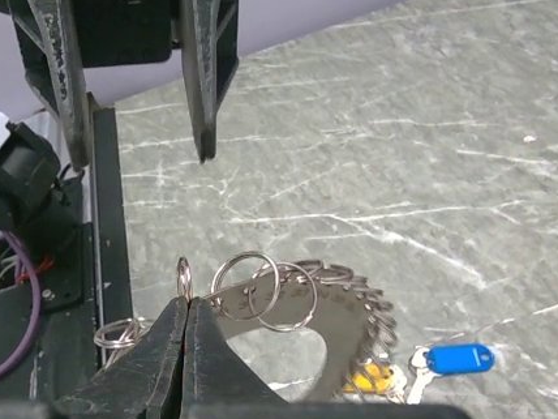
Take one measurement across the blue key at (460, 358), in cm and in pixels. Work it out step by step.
Physical size ≈ 5.0 cm
Endpoints: (426, 361), (494, 356)
Size in pixels = √((494 − 426)² + (361 − 356)²) = 68 px
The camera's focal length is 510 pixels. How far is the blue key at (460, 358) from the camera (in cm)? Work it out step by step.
Distance from the camera = focal length × physical size ÷ size in pixels = 510 × 5.0 ÷ 68 = 37.5 cm
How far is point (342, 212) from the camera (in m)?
0.521
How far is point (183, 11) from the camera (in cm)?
17.4
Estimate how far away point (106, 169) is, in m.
0.674
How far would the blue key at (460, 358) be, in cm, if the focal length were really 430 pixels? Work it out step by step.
Distance from the camera = focal length × physical size ÷ size in pixels = 430 × 5.0 ÷ 68 = 31.6 cm
